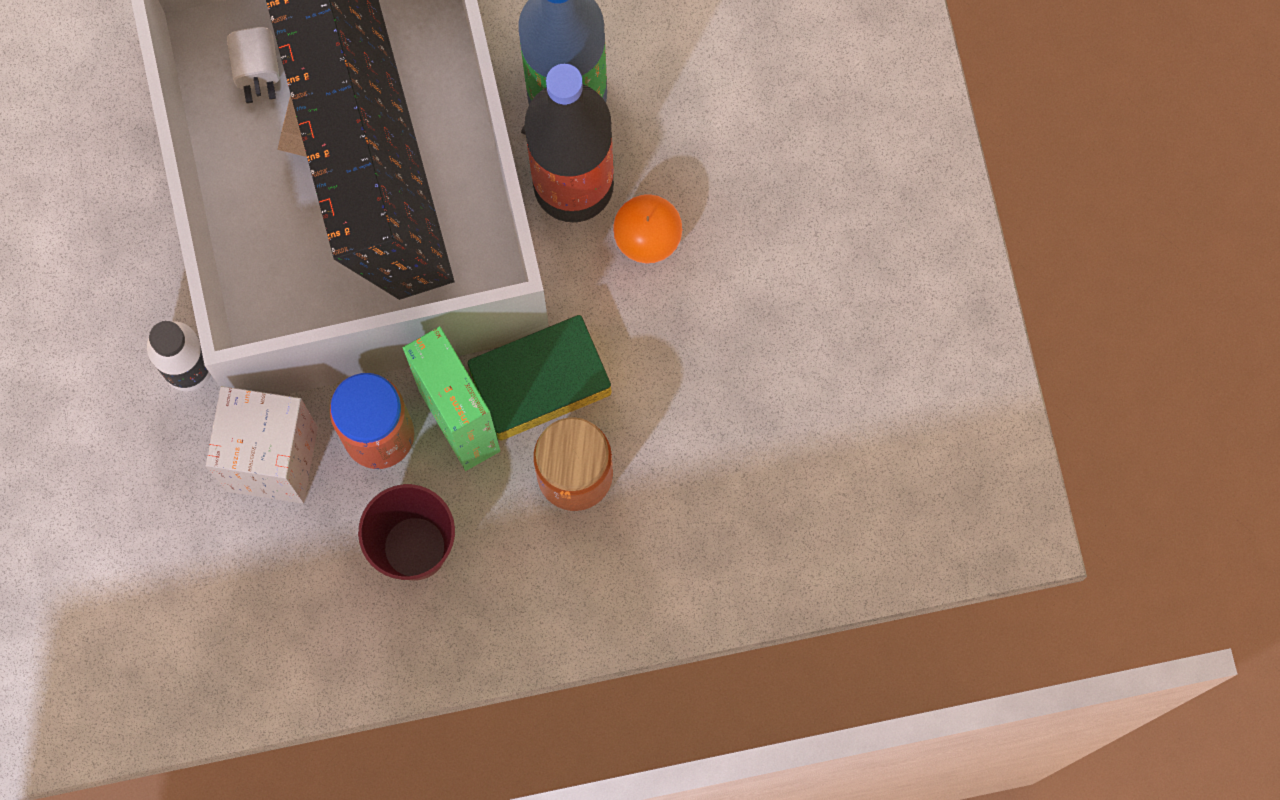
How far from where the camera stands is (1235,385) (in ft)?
10.729

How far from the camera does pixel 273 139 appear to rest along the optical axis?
2.615 meters

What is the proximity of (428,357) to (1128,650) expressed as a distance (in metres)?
1.155

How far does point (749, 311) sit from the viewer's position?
8.473 ft

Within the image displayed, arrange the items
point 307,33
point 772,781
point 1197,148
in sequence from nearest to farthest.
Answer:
1. point 772,781
2. point 307,33
3. point 1197,148

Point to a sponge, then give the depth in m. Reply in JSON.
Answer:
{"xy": [540, 377], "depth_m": 2.528}

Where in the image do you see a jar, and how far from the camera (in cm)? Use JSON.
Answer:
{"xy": [372, 420], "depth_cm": 242.9}

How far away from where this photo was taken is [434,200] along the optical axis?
2.602 metres

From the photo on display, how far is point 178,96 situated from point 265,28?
0.339ft

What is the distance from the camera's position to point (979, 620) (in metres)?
3.213

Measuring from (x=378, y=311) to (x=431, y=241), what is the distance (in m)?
0.140

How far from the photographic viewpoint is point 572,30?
240.3 centimetres

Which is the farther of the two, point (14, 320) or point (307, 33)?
point (14, 320)

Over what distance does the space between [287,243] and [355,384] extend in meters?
0.222

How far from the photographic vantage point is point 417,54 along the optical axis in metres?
2.632

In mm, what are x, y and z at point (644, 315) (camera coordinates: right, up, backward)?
(4, 79, -2582)

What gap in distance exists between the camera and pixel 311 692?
2.509 meters

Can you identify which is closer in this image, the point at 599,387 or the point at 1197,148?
the point at 599,387

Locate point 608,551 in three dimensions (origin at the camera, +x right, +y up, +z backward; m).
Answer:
(-0.029, -0.138, -2.536)
